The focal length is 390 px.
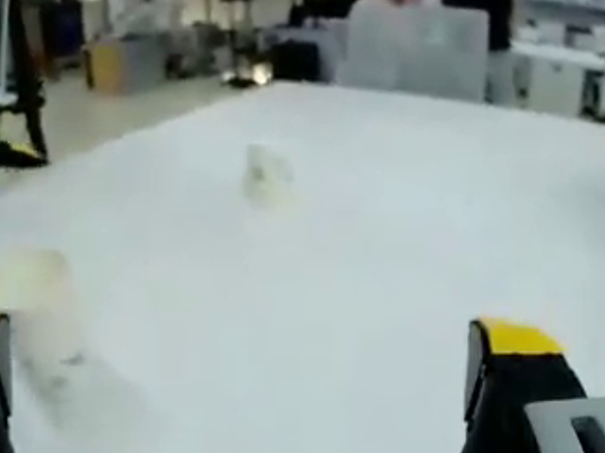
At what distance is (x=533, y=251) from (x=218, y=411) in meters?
0.36

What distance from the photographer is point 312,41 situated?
4130mm

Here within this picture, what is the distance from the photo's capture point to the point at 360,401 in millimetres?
262

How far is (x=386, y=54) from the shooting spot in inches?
42.36

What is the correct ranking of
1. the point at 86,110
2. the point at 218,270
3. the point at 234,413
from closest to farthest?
the point at 234,413 → the point at 218,270 → the point at 86,110

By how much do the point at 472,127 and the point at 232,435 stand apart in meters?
0.78

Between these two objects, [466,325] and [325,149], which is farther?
[325,149]

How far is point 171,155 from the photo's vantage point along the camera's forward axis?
2.223ft

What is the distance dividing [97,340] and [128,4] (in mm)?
6228

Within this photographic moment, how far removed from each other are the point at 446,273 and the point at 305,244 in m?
0.16

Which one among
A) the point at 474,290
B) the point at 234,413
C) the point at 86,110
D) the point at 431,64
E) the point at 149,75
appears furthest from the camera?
the point at 149,75

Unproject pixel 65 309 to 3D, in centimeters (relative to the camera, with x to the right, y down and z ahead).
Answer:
(-14.6, 5.9, 21.5)

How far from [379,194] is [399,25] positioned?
2.482 ft

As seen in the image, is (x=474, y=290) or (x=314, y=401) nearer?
(x=314, y=401)

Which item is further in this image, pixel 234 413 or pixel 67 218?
pixel 67 218

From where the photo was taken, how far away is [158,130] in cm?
81.5

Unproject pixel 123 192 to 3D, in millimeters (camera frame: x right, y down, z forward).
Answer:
(-267, -46, 545)

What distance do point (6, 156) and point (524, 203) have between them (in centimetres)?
65.3

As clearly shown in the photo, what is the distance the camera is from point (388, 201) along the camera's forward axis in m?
0.52

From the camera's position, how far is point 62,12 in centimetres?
444.7

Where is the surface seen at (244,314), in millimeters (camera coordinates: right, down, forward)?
(-49, 79, 340)

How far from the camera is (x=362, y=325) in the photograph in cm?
32.9

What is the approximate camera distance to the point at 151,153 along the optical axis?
68.7 centimetres
